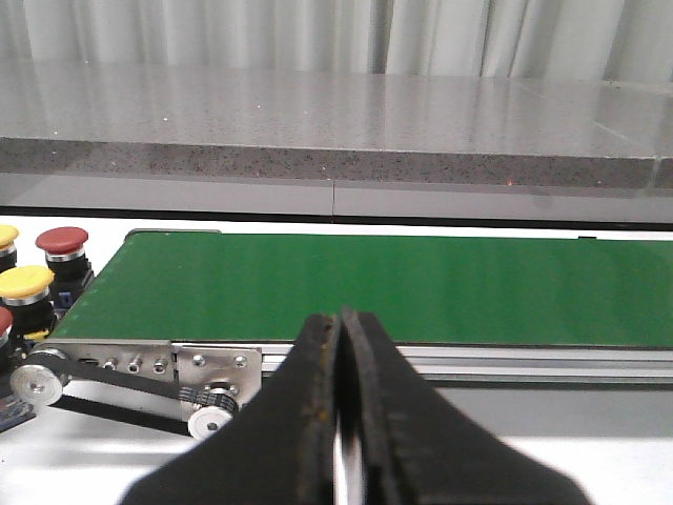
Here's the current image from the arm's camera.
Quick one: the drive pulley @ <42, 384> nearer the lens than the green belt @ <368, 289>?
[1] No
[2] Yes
2
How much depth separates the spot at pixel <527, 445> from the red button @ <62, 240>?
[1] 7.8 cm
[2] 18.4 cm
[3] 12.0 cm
1
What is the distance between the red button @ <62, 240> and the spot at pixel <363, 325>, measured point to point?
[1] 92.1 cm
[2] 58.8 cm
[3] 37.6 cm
3
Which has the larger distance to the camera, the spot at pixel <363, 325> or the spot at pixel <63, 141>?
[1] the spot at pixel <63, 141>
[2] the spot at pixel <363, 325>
1
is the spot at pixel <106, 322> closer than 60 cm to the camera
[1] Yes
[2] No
1
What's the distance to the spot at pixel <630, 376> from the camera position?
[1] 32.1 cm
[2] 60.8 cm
1
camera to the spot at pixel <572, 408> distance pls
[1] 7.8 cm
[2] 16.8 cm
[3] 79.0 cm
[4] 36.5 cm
4
